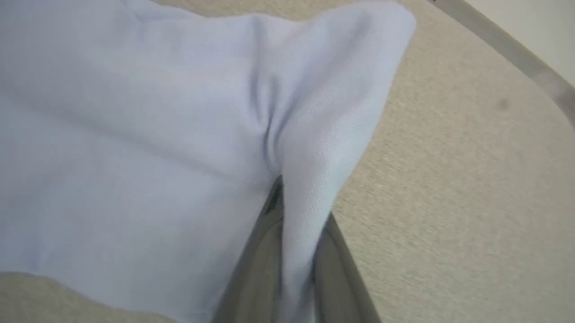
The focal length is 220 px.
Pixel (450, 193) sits 16.8 cm from the camera.
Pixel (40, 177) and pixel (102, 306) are 7.8 cm apart.
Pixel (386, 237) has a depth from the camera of 14.8 cm.
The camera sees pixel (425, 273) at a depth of 14.9 cm.
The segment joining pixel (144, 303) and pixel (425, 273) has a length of 17.5 cm.
